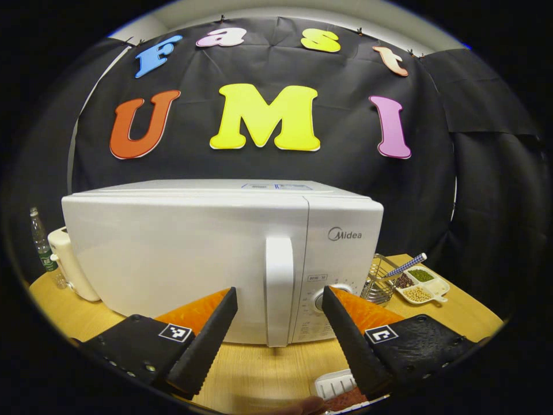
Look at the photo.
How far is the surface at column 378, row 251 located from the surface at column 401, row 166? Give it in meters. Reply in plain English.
Between the surface at column 378, row 251 and the surface at column 401, row 166, the distance is 0.412 meters.
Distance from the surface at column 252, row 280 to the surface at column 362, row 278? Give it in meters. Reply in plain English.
The actual distance between the surface at column 362, row 278 and the surface at column 252, row 280 is close to 0.114 meters.
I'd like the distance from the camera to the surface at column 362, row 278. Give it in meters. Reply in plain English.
The distance between the camera and the surface at column 362, row 278 comes out to 0.167 meters.
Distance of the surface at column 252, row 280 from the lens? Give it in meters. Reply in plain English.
From the look of it, the surface at column 252, row 280 is 0.158 meters from the camera.
